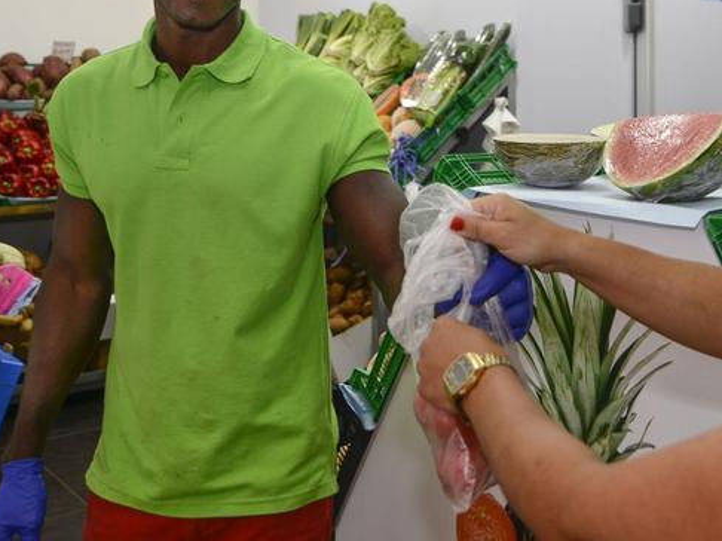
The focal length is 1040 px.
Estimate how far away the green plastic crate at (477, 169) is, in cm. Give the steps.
Opposite edges: (430, 178), (512, 174)
True size ≈ 22.5 cm
Apparent size = sqrt((512 - 430)^2 + (178 - 174)^2) = 82 px
Distance = focal length * true size / apparent size = 1040 * 22.5 / 82 = 285.4 cm
